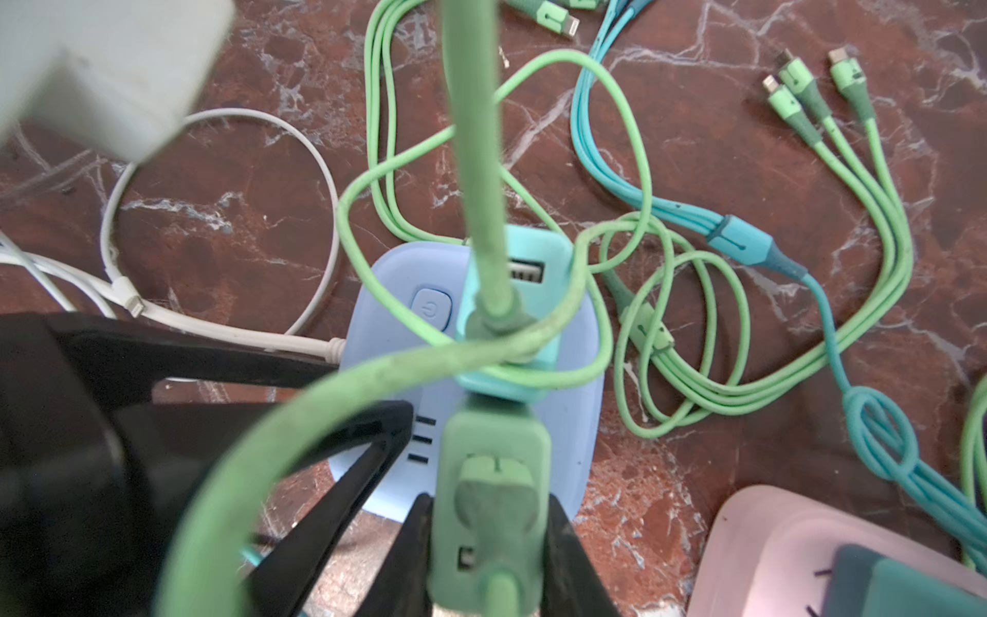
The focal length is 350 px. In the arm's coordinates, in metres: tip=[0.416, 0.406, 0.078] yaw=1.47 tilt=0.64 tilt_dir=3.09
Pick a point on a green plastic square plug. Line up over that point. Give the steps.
Green plastic square plug: pixel (491, 459)
Where the gripper would land: (476, 509)
Offset right in the image ~ 0.004 m
Offset up in the image ~ 0.017 m
Image right, in the arm's axes = (cos(yaw), sin(yaw)) = (cos(1.47), sin(1.47)) = (0.101, 0.995)
Image up, in the arm's axes = (-sin(yaw), cos(yaw)) = (-0.995, 0.101)
Move = offset right * image right + offset up * image up = 0.004 * (0.101, 0.995) + 0.017 * (-0.995, 0.101) = (-0.017, 0.006) m
Goal = tip + move = (0.416, 0.406) + (-0.017, 0.006) = (0.399, 0.412) m
Length of the move = sqrt((-0.017)**2 + 0.006**2) = 0.018 m
Already lined up (within 0.02 m)? 0.018 < 0.02, so yes
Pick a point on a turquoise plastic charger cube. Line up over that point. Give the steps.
Turquoise plastic charger cube: pixel (553, 251)
Where the gripper would land: (476, 509)
Offset right in the image ~ 0.020 m
Offset up in the image ~ 0.061 m
Image right, in the arm's axes = (cos(yaw), sin(yaw)) = (cos(1.47), sin(1.47)) = (0.101, 0.995)
Image up, in the arm's axes = (-sin(yaw), cos(yaw)) = (-0.995, 0.101)
Move = offset right * image right + offset up * image up = 0.020 * (0.101, 0.995) + 0.061 * (-0.995, 0.101) = (-0.059, 0.026) m
Goal = tip + move = (0.416, 0.406) + (-0.059, 0.026) = (0.357, 0.432) m
Length of the move = sqrt((-0.059)**2 + 0.026**2) = 0.064 m
Already lined up (within 0.02 m)? 0.064 >= 0.02, so no
